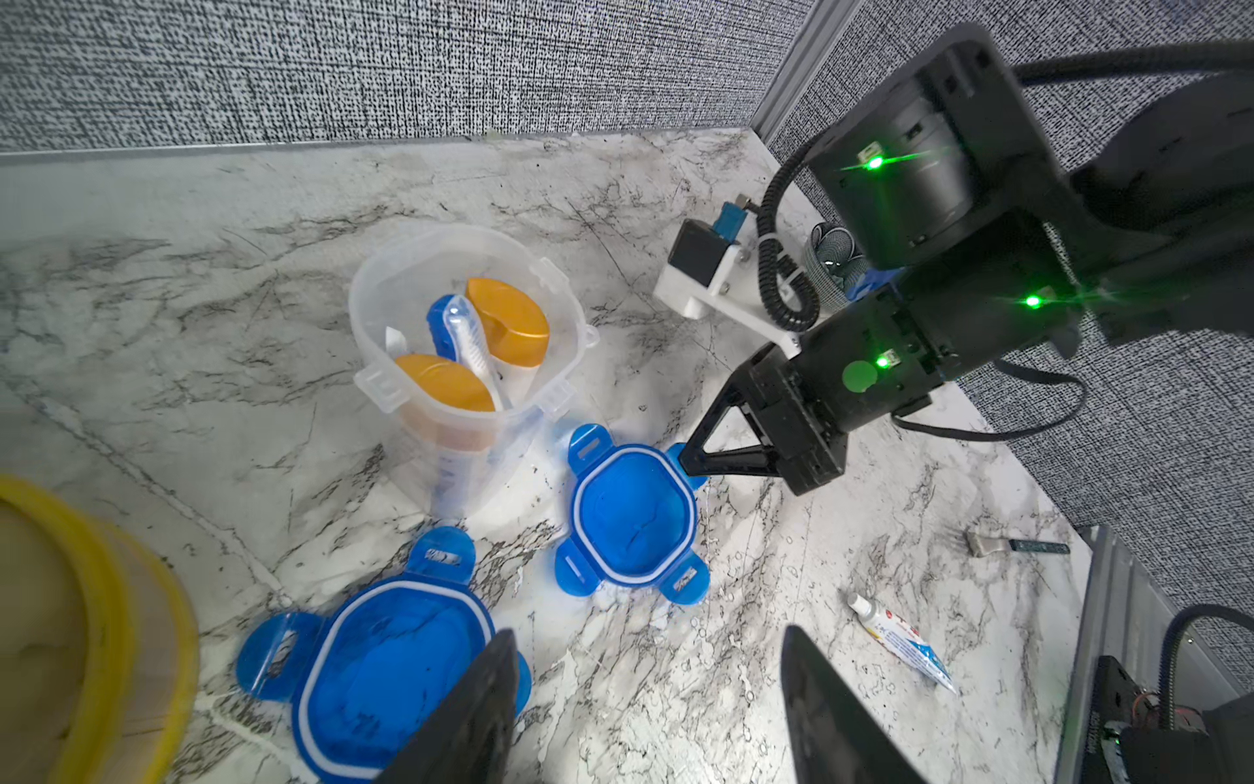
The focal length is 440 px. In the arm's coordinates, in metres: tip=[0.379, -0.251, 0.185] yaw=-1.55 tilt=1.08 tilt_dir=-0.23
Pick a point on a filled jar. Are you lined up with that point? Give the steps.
Filled jar: pixel (469, 353)
Where the gripper would land, going straight down: (501, 673)
Offset right in the picture: about -0.049 m
Offset up in the picture: about 0.095 m
Picture right, in the arm's axes = (cos(yaw), sin(yaw)) = (cos(-1.55), sin(-1.55)) = (0.021, -1.000)
Picture up, in the arm's axes = (-sin(yaw), cos(yaw)) = (1.000, 0.021)
Move = offset right * picture right + offset up * picture up = -0.049 * (0.021, -1.000) + 0.095 * (1.000, 0.021) = (0.094, 0.051) m
New position = tip + move = (0.379, -0.251) + (0.094, 0.051) = (0.473, -0.200) m
Length of the move = sqrt(0.094^2 + 0.051^2) = 0.107 m
Lined up (within 0.02 m)? 0.107 >= 0.02, so no
